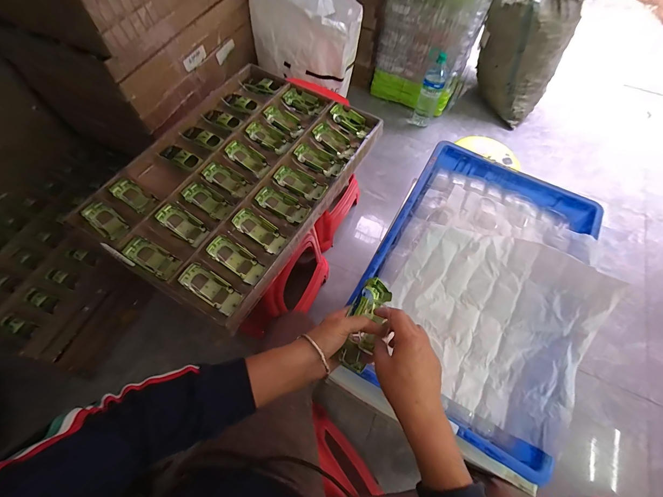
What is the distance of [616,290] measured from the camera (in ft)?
1.514

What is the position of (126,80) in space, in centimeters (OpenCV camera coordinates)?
(-51.3, -42.1, 76.1)

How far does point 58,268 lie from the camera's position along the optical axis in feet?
3.077

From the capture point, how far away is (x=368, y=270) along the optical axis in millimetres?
555

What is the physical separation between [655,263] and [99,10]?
1.926 meters

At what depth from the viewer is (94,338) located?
941 millimetres

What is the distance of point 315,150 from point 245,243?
30.5cm

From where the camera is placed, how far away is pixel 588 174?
1436 millimetres

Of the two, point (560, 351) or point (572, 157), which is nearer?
point (560, 351)

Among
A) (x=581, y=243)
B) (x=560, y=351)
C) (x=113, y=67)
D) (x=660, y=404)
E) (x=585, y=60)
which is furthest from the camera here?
(x=585, y=60)

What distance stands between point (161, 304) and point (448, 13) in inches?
61.89

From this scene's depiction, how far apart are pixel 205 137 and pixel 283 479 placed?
29.41 inches

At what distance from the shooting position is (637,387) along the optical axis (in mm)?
1008

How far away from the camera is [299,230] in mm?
655

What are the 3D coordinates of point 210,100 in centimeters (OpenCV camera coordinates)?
(-33.2, -40.7, 83.7)

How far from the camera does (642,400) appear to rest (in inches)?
38.99

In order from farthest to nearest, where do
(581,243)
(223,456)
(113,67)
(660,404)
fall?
(660,404)
(113,67)
(581,243)
(223,456)

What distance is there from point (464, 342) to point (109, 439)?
19.53 inches

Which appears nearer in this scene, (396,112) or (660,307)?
(660,307)

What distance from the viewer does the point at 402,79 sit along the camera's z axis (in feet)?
4.913

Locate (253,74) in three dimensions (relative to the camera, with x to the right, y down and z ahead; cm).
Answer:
(-22.6, -50.6, 88.7)

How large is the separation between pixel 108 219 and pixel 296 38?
0.779 m

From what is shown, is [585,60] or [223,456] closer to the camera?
[223,456]
